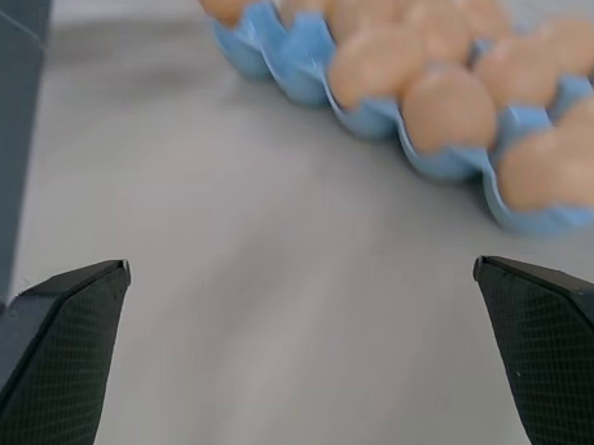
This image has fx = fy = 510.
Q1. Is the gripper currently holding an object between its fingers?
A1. No, there is nothing between the gripper's fingers.

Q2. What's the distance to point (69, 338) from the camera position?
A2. 71 mm

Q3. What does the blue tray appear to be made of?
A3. Molded pulp or plastic

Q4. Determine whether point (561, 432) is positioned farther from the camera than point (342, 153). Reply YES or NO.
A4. NO

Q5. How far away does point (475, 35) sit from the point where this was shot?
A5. 289 mm

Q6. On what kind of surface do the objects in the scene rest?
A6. A plain, light grey surface

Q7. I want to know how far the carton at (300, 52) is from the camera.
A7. 289 mm

